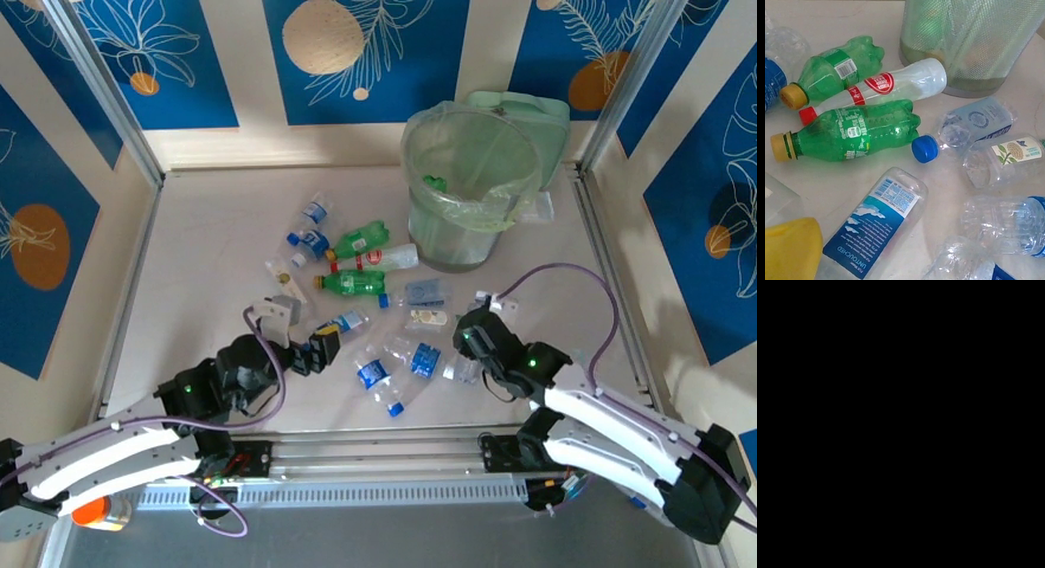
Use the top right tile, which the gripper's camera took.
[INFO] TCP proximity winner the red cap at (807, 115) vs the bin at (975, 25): The red cap.
